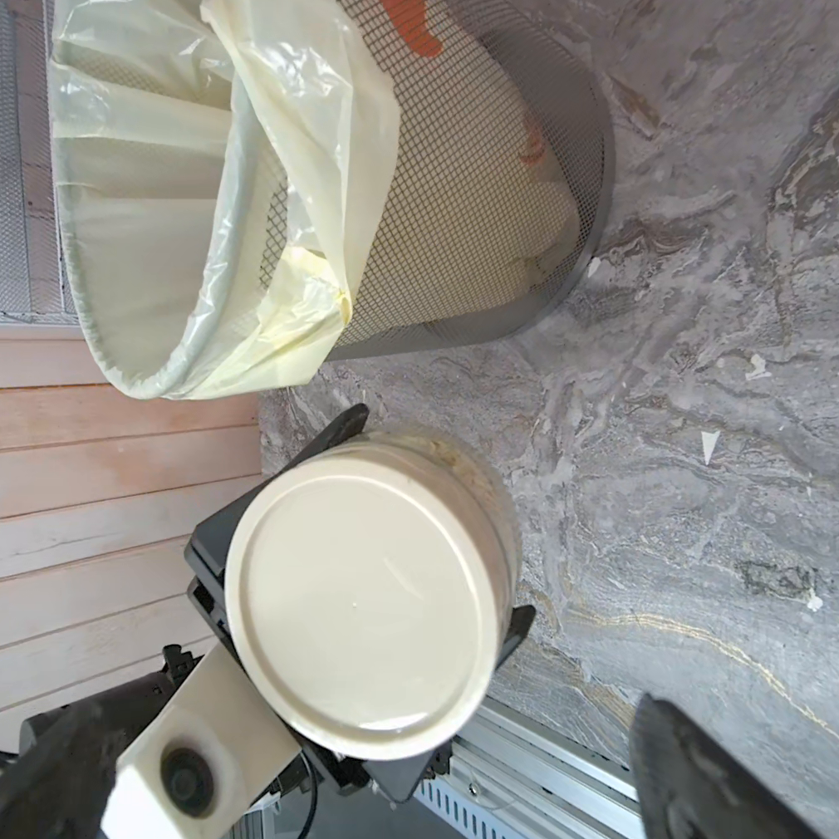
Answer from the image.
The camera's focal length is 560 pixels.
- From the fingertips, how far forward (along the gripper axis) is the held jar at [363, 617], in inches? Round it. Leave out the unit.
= 2
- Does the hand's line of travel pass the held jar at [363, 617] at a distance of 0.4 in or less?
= no
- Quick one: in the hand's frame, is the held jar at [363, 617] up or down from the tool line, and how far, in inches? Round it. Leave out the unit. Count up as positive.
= -1
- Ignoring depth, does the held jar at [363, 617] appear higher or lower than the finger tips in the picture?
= higher
